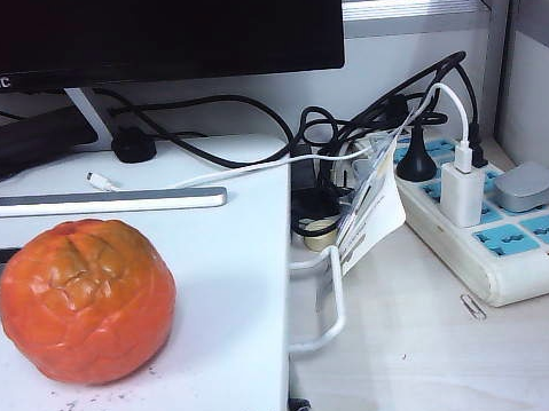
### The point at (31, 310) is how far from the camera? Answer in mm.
222mm

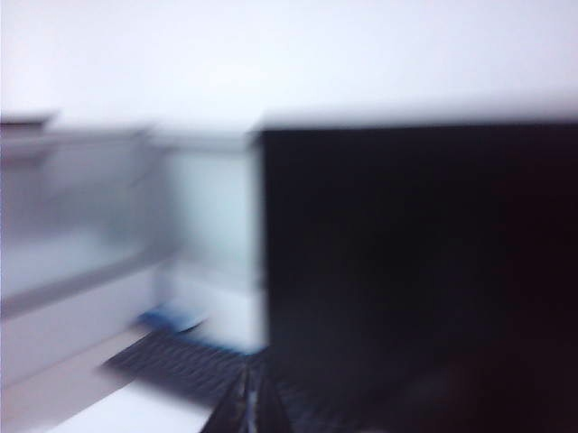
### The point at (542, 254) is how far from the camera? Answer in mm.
298mm

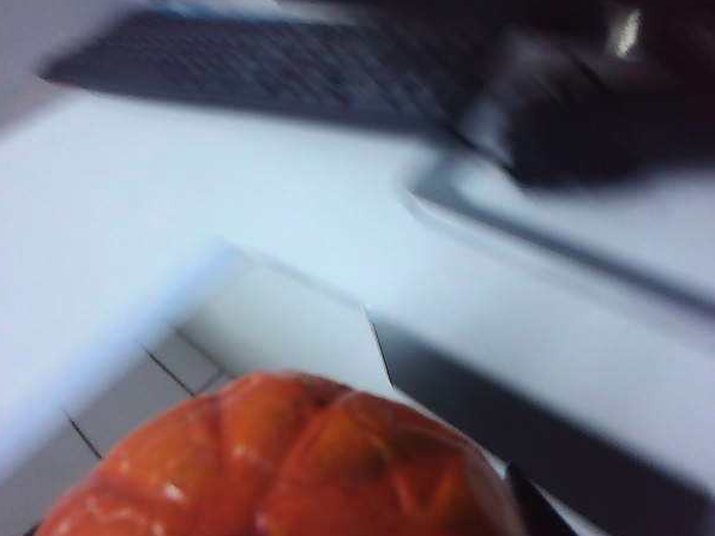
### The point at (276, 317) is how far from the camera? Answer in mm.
266mm

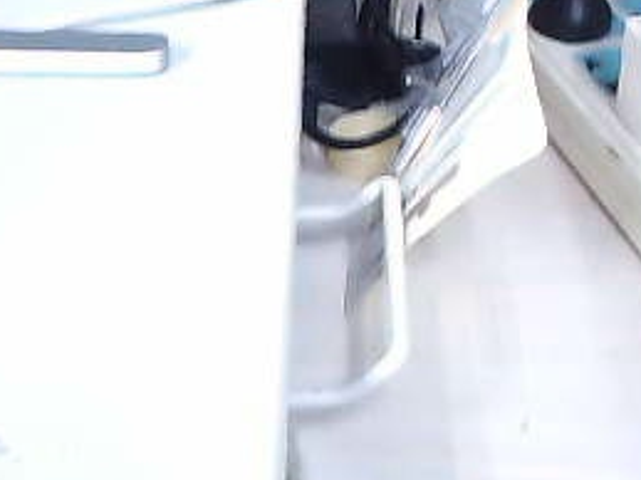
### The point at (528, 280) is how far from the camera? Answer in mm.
393mm

